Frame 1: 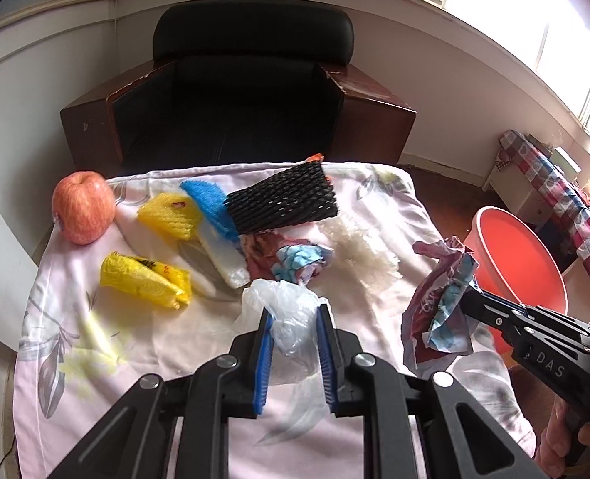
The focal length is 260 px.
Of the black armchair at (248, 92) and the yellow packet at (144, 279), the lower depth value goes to the yellow packet.
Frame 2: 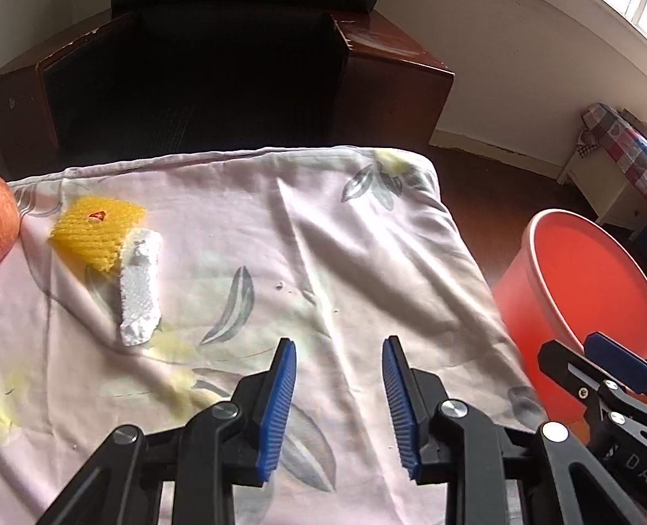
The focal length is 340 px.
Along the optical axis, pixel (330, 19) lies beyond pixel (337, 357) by 425 mm.
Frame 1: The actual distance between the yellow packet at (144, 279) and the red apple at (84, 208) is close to 117 mm.
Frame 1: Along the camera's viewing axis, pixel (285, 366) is 109 mm out.
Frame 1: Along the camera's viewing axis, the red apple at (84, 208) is 197 mm out.
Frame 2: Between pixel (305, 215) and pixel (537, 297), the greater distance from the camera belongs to pixel (305, 215).
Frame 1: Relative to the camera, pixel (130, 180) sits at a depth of 279 mm.
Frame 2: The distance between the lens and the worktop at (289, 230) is 267 mm.
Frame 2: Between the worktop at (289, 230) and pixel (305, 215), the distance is 20 mm.
